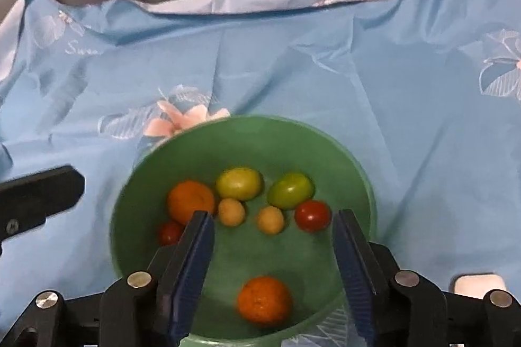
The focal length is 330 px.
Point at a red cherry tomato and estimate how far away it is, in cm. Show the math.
Pixel: (311, 215)
Opposite edges: (312, 200), (312, 232)
Size in pixels = 232 - 200 = 32 px
Real size ~ 2.9 cm
Depth = focal length * real size / size in pixels = 330 * 2.9 / 32 = 29.9 cm
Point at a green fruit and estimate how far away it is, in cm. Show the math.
Pixel: (294, 186)
Opposite edges: (269, 203), (309, 179)
Size in pixels = sqrt((309 - 269)**2 + (203 - 179)**2) = 47 px
Real size ~ 4.5 cm
Depth = focal length * real size / size in pixels = 330 * 4.5 / 47 = 31.6 cm
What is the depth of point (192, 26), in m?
0.597
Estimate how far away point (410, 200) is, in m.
0.312
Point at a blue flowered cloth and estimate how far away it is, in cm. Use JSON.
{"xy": [435, 65], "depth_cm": 48.6}
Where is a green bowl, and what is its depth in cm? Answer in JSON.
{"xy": [273, 146], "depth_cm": 31.2}
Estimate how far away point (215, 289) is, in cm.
25.9
